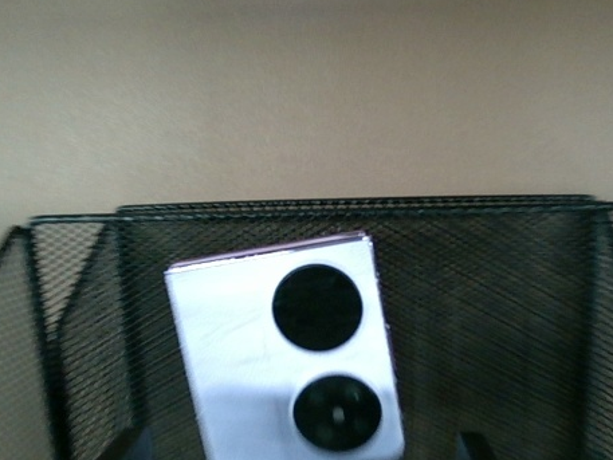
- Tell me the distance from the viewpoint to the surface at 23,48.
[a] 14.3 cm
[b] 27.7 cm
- b
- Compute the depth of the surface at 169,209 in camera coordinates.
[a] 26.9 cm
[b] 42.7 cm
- a
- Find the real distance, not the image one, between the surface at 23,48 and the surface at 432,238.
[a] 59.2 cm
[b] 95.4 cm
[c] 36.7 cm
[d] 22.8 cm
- d
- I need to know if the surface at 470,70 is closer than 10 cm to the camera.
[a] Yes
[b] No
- b
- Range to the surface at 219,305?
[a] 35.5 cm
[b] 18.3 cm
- b
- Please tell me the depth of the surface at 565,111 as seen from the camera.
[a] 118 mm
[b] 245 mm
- b
